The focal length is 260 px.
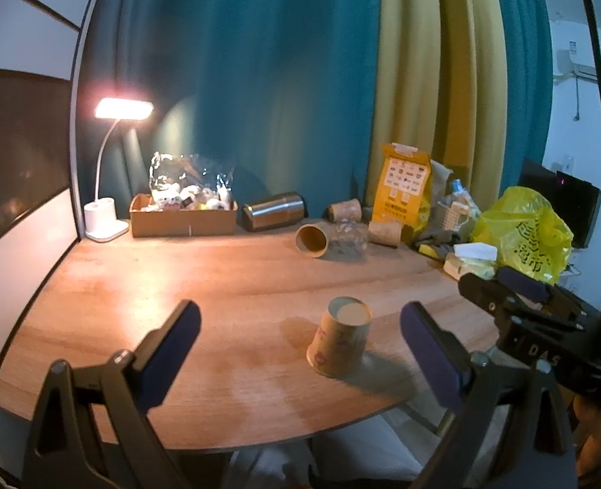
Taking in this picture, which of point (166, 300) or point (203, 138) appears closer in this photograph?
point (166, 300)

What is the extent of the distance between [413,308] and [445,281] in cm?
48.9

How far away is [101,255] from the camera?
418 millimetres

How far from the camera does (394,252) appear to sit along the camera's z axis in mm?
622

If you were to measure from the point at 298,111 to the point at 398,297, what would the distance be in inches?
20.53

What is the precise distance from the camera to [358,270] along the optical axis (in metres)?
0.527

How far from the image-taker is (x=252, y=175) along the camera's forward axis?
68.2 cm

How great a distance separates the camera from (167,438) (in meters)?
0.168

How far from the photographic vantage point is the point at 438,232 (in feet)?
1.940

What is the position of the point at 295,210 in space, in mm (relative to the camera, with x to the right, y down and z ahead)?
(-13, -88, 664)

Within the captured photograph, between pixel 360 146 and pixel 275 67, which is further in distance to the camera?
pixel 360 146

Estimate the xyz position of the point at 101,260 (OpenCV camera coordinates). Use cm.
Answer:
(-39.6, 3.6, 40.0)

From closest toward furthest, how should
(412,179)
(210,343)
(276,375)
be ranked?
1. (276,375)
2. (210,343)
3. (412,179)

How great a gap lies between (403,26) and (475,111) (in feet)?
1.200

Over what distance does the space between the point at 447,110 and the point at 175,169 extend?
888 mm

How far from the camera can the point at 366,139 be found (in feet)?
2.443

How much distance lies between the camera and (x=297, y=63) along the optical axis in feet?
1.809
